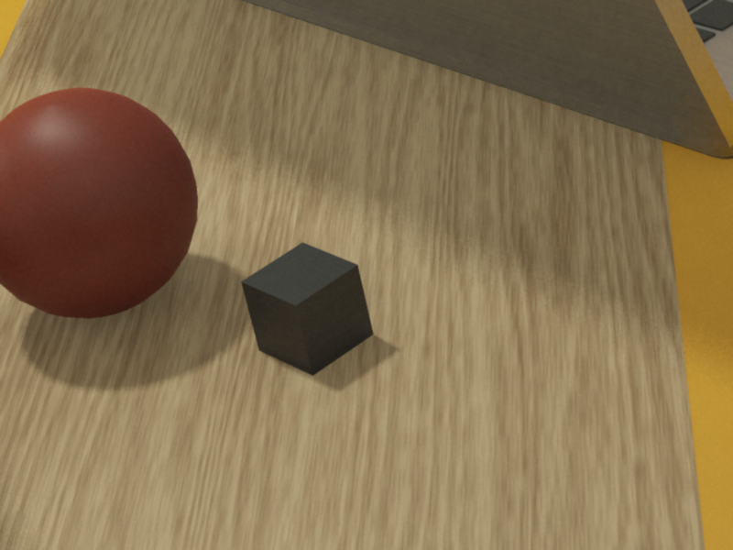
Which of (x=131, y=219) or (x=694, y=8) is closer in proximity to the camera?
(x=131, y=219)

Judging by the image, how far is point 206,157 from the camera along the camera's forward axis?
0.725m

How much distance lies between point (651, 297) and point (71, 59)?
290mm

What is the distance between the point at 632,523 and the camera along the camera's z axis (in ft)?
1.724

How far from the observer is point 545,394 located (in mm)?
577

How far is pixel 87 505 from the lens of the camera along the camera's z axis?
22.59 inches

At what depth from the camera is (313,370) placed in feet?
1.983

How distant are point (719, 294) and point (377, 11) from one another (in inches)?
7.79

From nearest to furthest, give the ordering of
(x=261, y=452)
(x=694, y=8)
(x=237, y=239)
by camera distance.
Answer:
(x=261, y=452) → (x=237, y=239) → (x=694, y=8)

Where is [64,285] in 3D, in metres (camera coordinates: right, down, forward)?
(-0.084, 0.003, 0.620)

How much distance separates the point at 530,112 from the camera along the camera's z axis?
27.91 inches

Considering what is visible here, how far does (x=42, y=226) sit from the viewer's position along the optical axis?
0.611m

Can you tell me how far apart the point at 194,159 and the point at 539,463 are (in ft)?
0.713

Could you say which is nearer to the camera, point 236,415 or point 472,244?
point 236,415

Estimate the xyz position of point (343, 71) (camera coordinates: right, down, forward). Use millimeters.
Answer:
(-8, -70, 760)

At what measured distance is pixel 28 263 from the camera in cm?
61.7

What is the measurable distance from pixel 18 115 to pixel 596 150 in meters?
0.177
